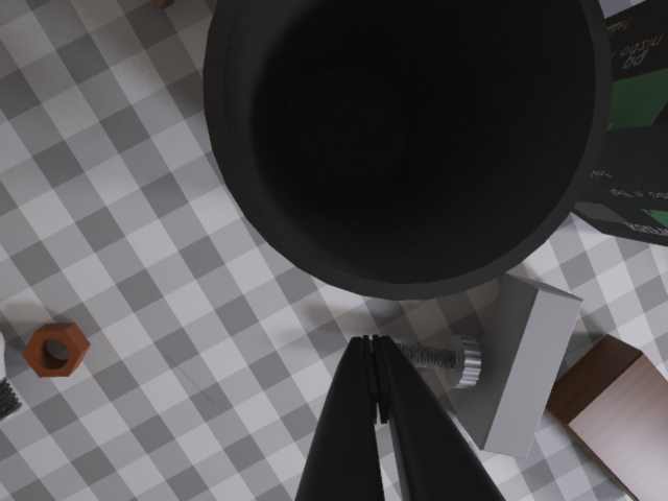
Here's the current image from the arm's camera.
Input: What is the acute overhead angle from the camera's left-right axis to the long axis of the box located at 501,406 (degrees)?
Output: 74
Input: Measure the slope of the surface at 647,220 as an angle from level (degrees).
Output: 90
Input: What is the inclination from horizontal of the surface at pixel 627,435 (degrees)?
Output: 0
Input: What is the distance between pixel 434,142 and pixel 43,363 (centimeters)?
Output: 14.6
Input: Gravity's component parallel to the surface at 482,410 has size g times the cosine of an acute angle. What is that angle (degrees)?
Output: 0
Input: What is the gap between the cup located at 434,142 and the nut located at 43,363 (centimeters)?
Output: 8.7
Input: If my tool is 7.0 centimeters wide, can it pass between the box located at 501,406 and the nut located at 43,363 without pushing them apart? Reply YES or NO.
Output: YES
